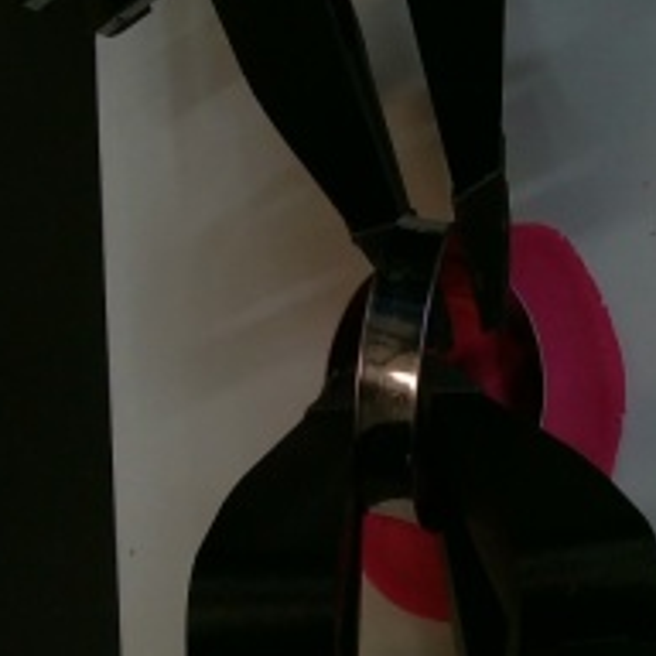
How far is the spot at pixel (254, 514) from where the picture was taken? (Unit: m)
It's about 0.083 m away.
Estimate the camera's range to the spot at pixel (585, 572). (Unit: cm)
Roughly 6.8 cm.
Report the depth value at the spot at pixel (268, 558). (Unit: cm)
Close to 7.4 cm.
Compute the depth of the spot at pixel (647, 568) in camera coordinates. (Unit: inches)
Around 2.7 in.
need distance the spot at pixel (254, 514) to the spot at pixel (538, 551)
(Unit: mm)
The distance is about 42 mm.
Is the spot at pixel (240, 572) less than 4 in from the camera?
Yes
